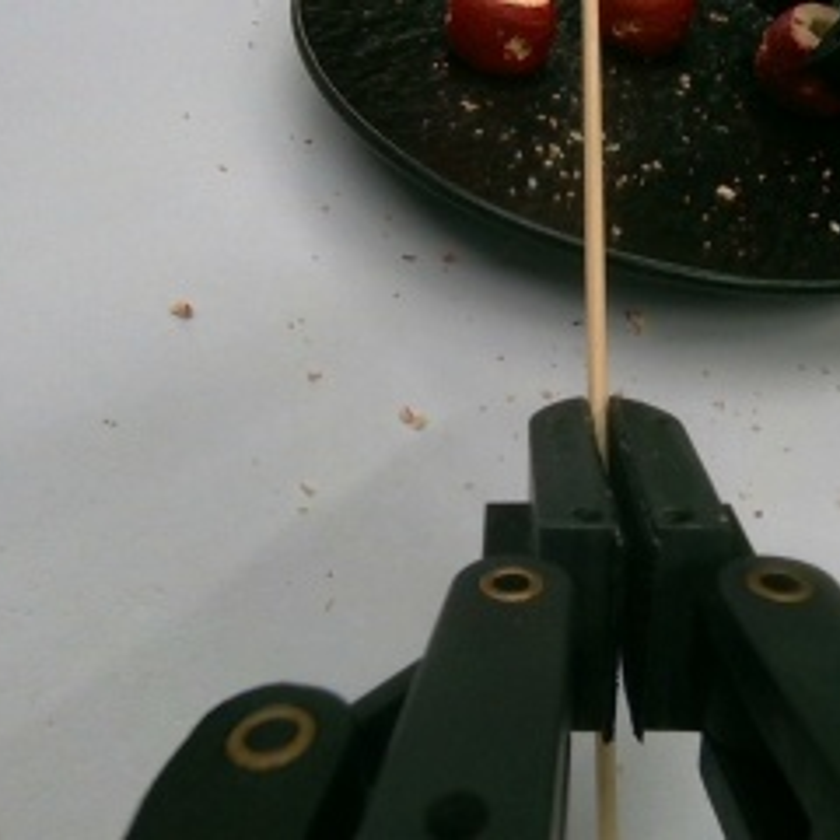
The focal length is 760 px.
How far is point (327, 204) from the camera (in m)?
0.181
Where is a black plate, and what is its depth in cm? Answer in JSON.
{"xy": [768, 201], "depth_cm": 18.5}
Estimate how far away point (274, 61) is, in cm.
21.3
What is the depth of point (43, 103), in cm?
19.0
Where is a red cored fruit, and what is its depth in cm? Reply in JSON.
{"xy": [495, 43], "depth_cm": 19.7}
